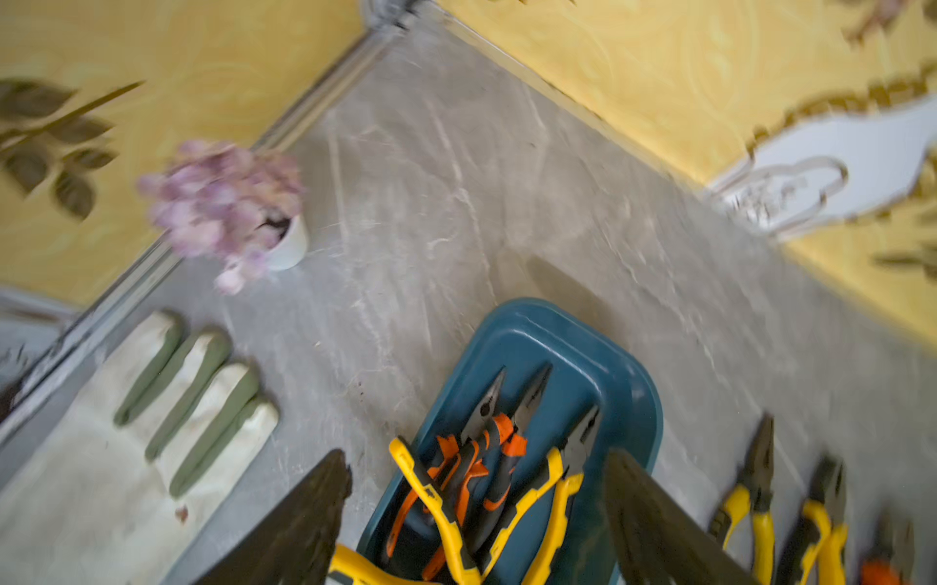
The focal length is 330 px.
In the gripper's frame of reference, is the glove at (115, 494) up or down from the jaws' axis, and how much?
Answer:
155 mm down
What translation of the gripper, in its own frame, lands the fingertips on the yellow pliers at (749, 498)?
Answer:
259 mm right, 217 mm down, 124 mm forward
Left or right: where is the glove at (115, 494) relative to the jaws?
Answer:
left
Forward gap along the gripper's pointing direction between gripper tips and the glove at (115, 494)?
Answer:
roughly 89 mm
